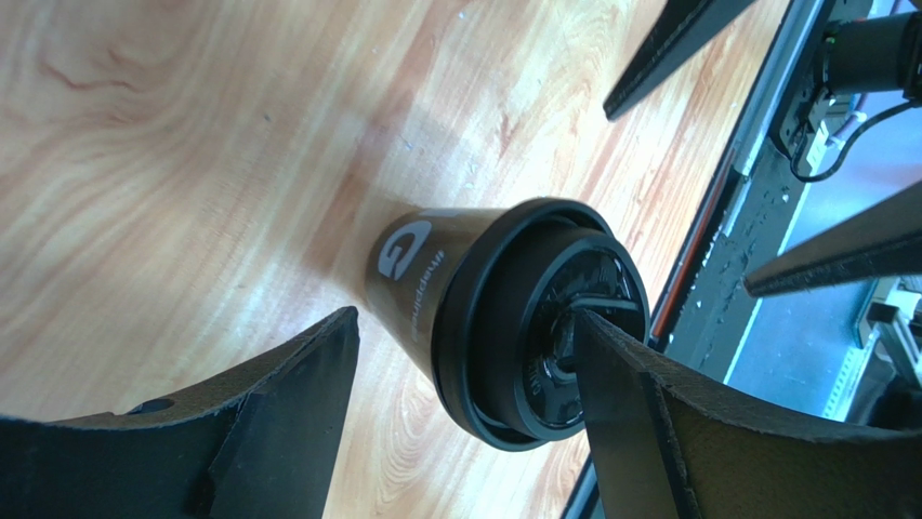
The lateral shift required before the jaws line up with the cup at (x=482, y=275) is 0.5 centimeters right.
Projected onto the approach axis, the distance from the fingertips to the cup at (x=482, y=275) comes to 0.6 centimeters.
